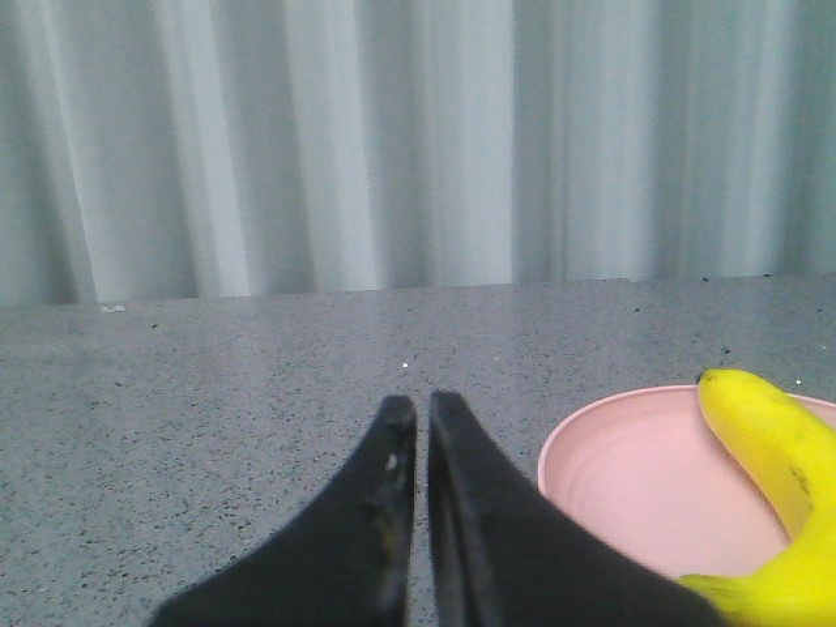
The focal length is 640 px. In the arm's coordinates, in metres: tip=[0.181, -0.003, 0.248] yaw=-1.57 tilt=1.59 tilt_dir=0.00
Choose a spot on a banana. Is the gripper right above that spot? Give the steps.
Banana: at (781, 444)
Spot straight below the gripper: below the image
Offset right in the image ≈ 0.170 m
Offset up in the image ≈ 0.157 m
Image right, in the arm's axes = (cos(yaw), sin(yaw)) = (cos(-1.57), sin(-1.57)) = (0.001, -1.000)
Image up, in the arm's axes = (-sin(yaw), cos(yaw)) = (1.000, 0.001)
Move = offset right · image right + offset up · image up = 0.170 · (0.001, -1.000) + 0.157 · (1.000, 0.001) = (0.157, -0.170) m
Target = tip + move = (0.181, -0.003) + (0.157, -0.170) = (0.338, -0.173) m
Distance to move = √(0.157² + (-0.170)²) = 0.231 m
Lined up (within 0.02 m)? 0.231 ≥ 0.02, so no
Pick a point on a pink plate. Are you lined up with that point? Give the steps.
Pink plate: at (634, 464)
Spot straight below the gripper: below the image
Offset right in the image ≈ 0.123 m
Offset up in the image ≈ 0.206 m
Image right, in the arm's axes = (cos(yaw), sin(yaw)) = (cos(-1.57), sin(-1.57)) = (0.001, -1.000)
Image up, in the arm's axes = (-sin(yaw), cos(yaw)) = (1.000, 0.001)
Move = offset right · image right + offset up · image up = 0.123 · (0.001, -1.000) + 0.206 · (1.000, 0.001) = (0.206, -0.123) m
Target = tip + move = (0.181, -0.003) + (0.206, -0.123) = (0.387, -0.126) m
Distance to move = √(0.206² + (-0.123)²) = 0.240 m
Lined up (within 0.02 m)? 0.240 ≥ 0.02, so no
